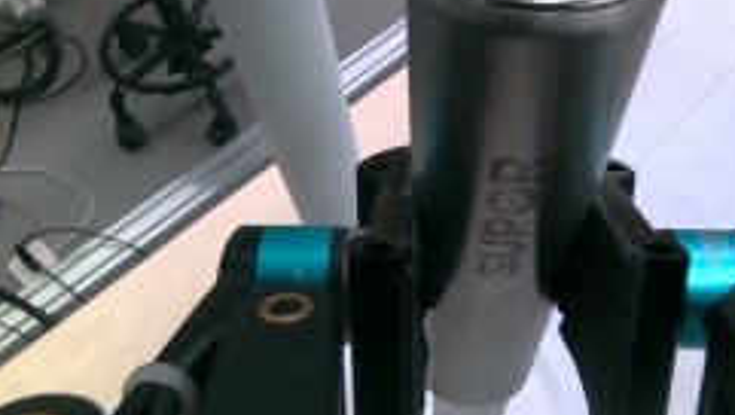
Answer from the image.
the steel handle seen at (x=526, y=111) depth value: 2.8 in
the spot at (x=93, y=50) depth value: 61.2 in
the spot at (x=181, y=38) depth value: 51.6 in
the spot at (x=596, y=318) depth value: 3.4 in
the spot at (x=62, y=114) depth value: 57.6 in
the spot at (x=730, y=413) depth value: 2.8 in
